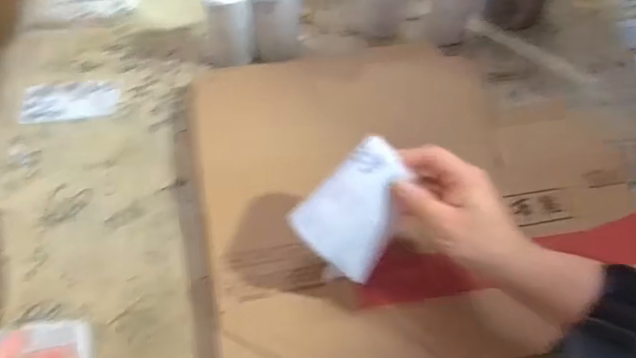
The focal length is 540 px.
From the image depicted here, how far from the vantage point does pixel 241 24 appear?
1.942ft

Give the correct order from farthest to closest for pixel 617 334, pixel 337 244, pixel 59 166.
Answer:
pixel 59 166 → pixel 337 244 → pixel 617 334

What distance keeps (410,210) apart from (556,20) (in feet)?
1.415

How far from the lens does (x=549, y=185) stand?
1.858ft

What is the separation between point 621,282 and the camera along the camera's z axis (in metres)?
0.372

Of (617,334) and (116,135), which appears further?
(116,135)

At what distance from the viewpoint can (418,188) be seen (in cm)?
41.7

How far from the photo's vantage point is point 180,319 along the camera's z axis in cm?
48.9

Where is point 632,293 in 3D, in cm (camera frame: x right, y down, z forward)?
(21.6, 7.8, 37.1)

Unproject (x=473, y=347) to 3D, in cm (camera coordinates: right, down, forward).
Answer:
(13.1, 14.1, 45.6)

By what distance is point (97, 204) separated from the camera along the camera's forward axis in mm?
543

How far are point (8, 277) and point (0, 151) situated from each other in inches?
5.76

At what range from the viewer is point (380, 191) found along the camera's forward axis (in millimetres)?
415

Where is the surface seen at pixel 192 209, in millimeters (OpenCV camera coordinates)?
(-125, 30, 544)

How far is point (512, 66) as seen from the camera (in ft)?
2.170

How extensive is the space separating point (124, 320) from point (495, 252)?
1.050 feet

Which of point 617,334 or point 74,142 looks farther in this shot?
point 74,142

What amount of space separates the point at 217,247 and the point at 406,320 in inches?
7.05

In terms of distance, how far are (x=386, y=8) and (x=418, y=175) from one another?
29.6 centimetres

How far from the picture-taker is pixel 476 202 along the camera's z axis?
0.400 metres

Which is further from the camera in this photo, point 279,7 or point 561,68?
point 561,68

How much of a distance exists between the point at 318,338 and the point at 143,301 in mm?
163

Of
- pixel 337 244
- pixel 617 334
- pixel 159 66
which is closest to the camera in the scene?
pixel 617 334
